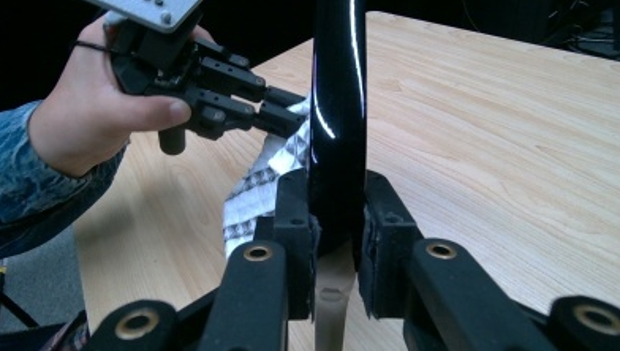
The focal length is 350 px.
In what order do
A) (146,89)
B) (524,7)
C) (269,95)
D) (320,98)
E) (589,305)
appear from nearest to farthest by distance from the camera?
(589,305) < (320,98) < (146,89) < (269,95) < (524,7)

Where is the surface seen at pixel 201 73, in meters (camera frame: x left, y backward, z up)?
(0.079, -0.248, 0.074)

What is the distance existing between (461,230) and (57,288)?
1.335m

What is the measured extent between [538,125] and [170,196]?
396 mm

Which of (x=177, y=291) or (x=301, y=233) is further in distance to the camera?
(x=177, y=291)

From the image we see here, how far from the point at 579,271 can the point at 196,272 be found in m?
0.292

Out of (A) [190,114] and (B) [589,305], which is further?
(A) [190,114]

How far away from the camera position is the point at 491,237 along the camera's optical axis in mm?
270

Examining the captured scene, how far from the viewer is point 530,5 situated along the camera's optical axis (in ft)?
4.366

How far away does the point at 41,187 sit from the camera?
0.253 m

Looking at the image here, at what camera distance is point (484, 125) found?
14.34 inches

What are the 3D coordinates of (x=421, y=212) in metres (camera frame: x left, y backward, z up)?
(-0.097, -0.301, -0.032)

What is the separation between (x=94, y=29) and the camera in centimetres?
22.1

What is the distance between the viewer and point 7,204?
0.252m

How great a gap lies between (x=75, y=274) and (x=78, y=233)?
100.5 centimetres

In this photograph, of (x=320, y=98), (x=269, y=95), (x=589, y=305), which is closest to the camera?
(x=589, y=305)

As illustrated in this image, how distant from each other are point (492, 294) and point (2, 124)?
313mm

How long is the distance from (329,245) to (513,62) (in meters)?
0.459

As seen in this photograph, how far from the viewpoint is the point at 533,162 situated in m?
0.316

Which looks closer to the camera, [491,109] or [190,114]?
[190,114]

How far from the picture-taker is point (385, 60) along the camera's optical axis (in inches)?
19.98

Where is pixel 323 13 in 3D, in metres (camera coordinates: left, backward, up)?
(-0.003, -0.084, 0.040)

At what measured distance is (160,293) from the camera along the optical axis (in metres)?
0.293
